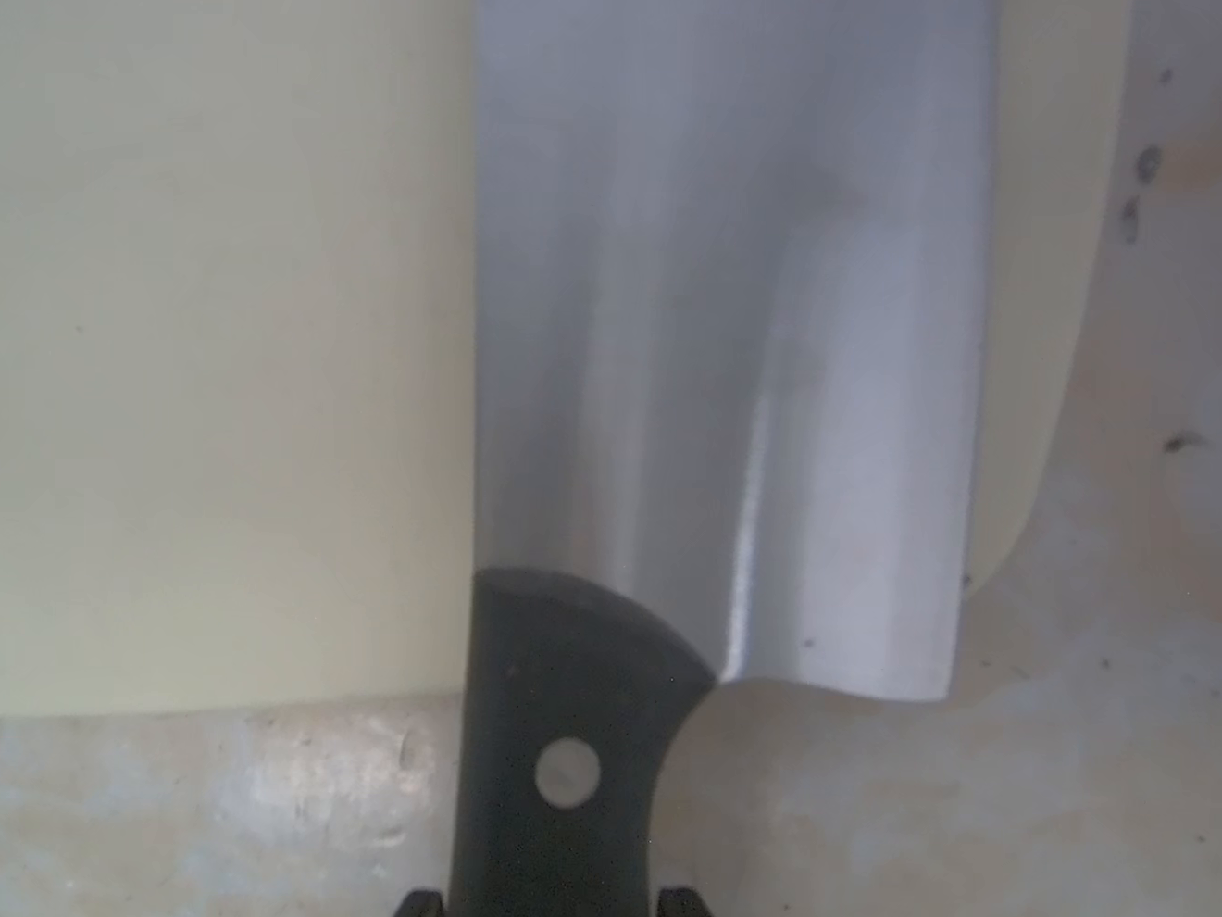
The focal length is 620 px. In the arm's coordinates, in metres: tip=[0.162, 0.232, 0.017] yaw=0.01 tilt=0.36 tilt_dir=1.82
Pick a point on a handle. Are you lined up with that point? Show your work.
Handle: at (555, 723)
Spot straight below the gripper: (553, 883)
Offset right in the image ≈ 0.001 m
Offset up in the image ≈ 0.030 m
Image right, in the arm's axes = (cos(yaw), sin(yaw)) = (cos(0.01), sin(0.01)) = (1.000, 0.010)
Image up, in the arm's axes = (-sin(yaw), cos(yaw)) = (-0.010, 1.000)
Move = offset right * image right + offset up * image up = 0.001 * (1.000, 0.010) + 0.030 * (-0.010, 1.000) = (0.001, 0.030) m
Target = tip + move = (0.162, 0.232) + (0.001, 0.030) = (0.163, 0.262) m
Distance to move = sqrt(0.001^2 + 0.030^2) = 0.030 m
Lined up (within 0.02 m)? 0.030 >= 0.02, so no
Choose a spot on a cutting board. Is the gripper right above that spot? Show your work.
Cutting board: at (56, 340)
Spot straight below the gripper: (553, 883)
Offset right in the image ≈ -0.076 m
Offset up in the image ≈ 0.076 m
Image right, in the arm's axes = (cos(yaw), sin(yaw)) = (cos(0.01), sin(0.01)) = (1.000, 0.010)
Image up, in the arm's axes = (-sin(yaw), cos(yaw)) = (-0.010, 1.000)
Move = offset right * image right + offset up * image up = -0.076 * (1.000, 0.010) + 0.076 * (-0.010, 1.000) = (-0.077, 0.075) m
Target = tip + move = (0.162, 0.232) + (-0.077, 0.075) = (0.085, 0.307) m
Distance to move = sqrt((-0.077)^2 + 0.075^2) = 0.107 m
Lined up (within 0.02 m)? 0.107 >= 0.02, so no
